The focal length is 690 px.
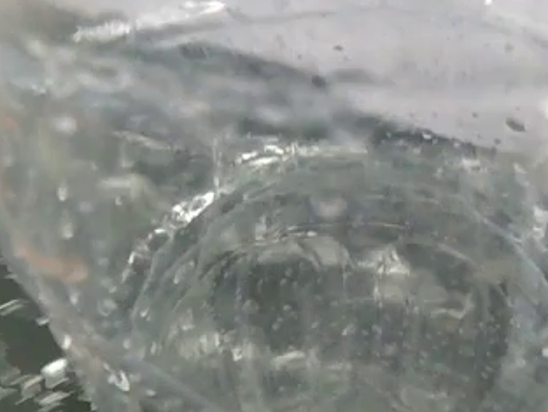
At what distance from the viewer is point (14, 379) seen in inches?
19.73

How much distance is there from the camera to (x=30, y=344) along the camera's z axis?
0.526 metres

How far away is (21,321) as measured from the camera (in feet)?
1.774

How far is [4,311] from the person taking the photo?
1.794 feet
